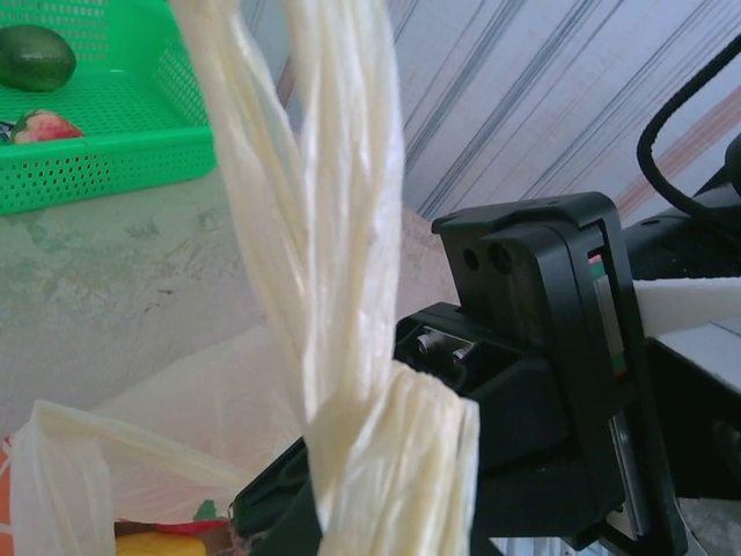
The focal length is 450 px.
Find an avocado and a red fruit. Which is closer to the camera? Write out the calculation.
Avocado: at (37, 58), depth ≈ 44.3 cm
Red fruit: at (39, 126), depth ≈ 38.3 cm
Depths: 38.3 < 44.3
Answer: red fruit
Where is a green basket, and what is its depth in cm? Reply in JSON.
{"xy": [132, 95], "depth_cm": 54.5}
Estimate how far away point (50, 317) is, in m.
0.344
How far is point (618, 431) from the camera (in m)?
0.103
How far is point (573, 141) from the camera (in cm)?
63.0
